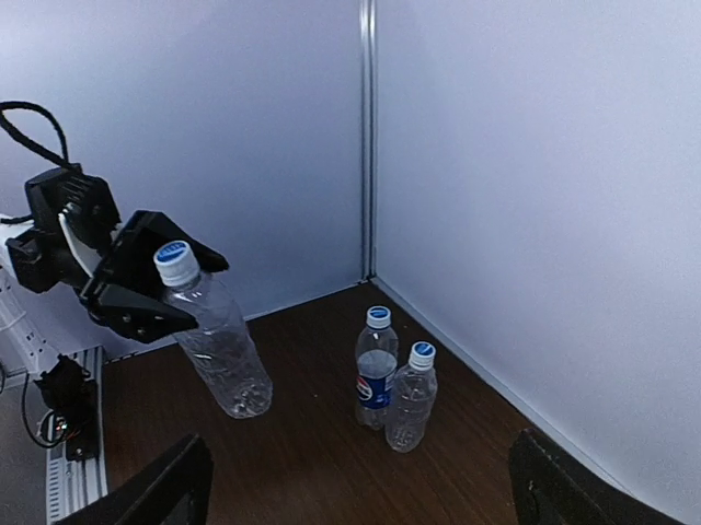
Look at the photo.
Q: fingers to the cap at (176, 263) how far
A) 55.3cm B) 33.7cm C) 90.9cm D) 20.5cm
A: D
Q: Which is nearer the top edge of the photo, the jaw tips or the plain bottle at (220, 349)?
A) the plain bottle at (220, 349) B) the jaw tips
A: A
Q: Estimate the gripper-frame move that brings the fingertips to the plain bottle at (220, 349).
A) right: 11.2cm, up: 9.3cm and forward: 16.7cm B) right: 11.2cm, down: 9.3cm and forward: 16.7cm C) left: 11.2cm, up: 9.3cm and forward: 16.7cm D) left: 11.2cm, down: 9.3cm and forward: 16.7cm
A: D
